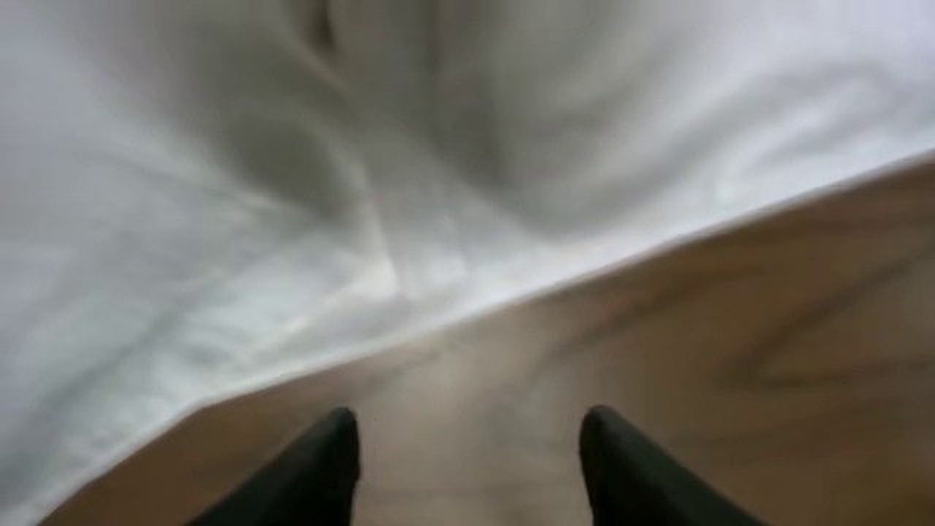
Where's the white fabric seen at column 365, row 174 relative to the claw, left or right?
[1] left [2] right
1
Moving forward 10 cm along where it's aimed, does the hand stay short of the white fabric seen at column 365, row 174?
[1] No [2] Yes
1
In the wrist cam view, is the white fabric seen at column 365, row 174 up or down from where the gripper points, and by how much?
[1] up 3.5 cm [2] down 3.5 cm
1
